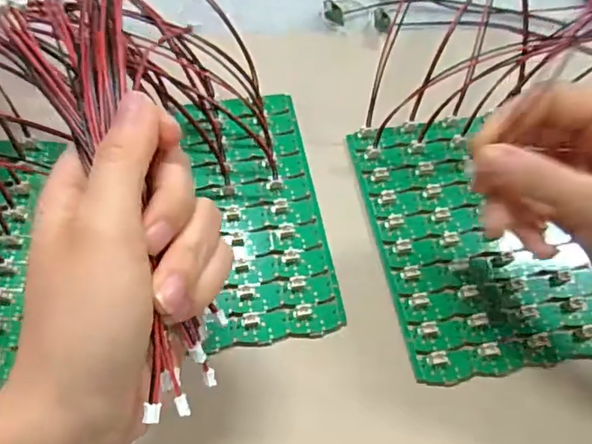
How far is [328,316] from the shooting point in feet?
1.037

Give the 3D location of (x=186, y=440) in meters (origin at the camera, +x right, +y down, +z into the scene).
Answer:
(-0.057, 0.113, 0.279)

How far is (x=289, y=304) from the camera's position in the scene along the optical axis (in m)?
0.316

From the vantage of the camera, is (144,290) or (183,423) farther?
(183,423)

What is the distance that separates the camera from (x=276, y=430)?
0.295 m

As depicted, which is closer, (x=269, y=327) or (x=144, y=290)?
(x=144, y=290)

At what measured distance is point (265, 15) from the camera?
0.422 m

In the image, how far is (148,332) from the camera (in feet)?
0.620

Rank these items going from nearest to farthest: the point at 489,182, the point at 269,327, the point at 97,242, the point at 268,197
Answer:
the point at 97,242 → the point at 489,182 → the point at 269,327 → the point at 268,197

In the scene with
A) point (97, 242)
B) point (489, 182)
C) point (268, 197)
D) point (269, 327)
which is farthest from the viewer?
point (268, 197)

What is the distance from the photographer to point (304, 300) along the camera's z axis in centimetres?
31.8

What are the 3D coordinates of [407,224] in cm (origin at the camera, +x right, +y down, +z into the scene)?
(6.9, 0.2, 35.0)

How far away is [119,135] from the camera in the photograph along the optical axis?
0.191 metres

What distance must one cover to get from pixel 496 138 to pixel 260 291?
0.150 meters

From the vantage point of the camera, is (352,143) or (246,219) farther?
(352,143)

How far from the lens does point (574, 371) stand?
0.332 meters

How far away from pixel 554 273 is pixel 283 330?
0.166 metres

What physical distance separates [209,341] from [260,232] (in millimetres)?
73

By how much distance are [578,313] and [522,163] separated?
124 millimetres

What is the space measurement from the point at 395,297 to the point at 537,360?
0.084m

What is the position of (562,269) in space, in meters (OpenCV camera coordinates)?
(0.159, 0.028, 0.341)

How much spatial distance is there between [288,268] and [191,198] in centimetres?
12.4

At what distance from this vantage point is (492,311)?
0.328 metres
